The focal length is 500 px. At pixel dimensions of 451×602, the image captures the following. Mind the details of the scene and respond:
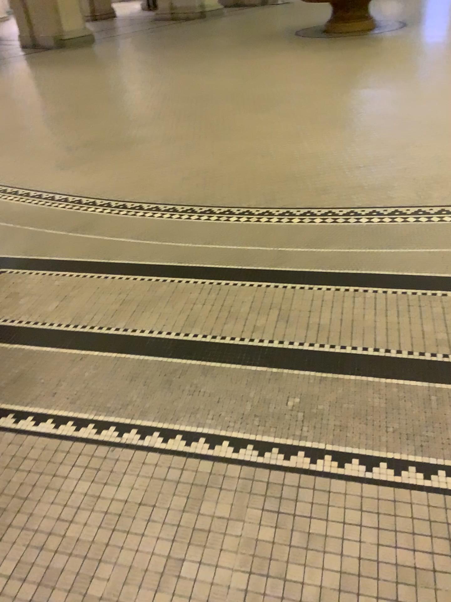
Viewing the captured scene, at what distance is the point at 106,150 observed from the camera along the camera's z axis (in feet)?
14.4

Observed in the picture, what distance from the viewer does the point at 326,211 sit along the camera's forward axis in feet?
9.69

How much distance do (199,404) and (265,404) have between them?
0.23m

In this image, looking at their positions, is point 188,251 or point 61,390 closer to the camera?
point 61,390

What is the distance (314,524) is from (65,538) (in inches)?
27.1

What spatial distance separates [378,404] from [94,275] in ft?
5.20

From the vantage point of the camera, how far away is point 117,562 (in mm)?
1312

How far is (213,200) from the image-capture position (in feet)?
10.7

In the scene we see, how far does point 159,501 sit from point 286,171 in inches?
104

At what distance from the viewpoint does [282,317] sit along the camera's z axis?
7.00 ft

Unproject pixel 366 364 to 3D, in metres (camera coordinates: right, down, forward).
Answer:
(0.52, 0.26, 1.84)

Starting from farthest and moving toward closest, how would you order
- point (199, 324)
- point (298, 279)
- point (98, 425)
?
point (298, 279) → point (199, 324) → point (98, 425)

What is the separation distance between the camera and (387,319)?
204cm

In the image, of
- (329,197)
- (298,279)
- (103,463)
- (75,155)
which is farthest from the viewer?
(75,155)

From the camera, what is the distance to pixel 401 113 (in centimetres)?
448

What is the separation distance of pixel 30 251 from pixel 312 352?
6.03ft

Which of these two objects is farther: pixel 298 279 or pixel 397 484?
pixel 298 279

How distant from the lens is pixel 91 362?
201 cm

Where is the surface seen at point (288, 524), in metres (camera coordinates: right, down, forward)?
(0.17, 0.62, 1.35)

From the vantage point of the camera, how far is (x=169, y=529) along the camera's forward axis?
4.51 feet

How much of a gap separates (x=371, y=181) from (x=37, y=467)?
262cm

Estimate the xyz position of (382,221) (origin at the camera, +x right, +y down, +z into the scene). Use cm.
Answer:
(88, -41, 278)

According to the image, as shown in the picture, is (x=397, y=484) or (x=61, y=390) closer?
(x=397, y=484)
